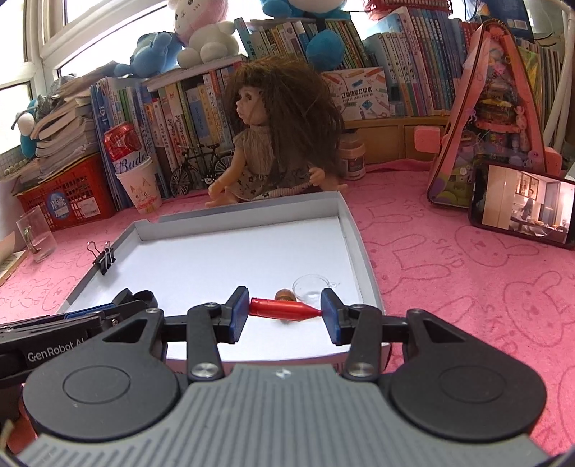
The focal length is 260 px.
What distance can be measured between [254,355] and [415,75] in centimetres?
51.5

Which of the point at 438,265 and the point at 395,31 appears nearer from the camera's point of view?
the point at 438,265

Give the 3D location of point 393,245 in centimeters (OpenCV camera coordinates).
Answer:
(11.5, 1.7, 26.6)

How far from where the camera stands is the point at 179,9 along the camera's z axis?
41.9 cm

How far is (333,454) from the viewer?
0.033 meters

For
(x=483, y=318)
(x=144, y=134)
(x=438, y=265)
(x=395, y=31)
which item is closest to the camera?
(x=483, y=318)

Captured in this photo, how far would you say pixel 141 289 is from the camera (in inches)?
10.42

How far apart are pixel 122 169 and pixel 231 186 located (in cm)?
22.0

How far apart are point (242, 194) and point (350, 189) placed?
0.171 metres

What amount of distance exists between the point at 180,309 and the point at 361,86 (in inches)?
17.39

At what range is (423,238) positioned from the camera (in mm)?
266

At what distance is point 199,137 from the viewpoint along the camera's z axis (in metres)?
0.504

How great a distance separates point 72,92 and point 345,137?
24.74 inches

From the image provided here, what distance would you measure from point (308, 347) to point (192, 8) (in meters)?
0.643

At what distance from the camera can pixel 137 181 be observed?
43.7 centimetres

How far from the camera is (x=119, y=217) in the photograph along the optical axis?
49.8 cm

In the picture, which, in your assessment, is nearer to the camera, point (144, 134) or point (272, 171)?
point (272, 171)

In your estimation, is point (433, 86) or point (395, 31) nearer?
point (395, 31)

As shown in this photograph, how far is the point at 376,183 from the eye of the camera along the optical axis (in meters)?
0.411

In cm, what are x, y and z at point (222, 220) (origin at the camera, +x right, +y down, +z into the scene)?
(-8.1, -1.1, 34.6)

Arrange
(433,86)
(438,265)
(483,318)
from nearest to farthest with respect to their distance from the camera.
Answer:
1. (483,318)
2. (438,265)
3. (433,86)

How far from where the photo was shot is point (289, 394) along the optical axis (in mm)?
48

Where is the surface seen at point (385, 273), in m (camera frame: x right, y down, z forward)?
(0.093, 0.042, 0.233)
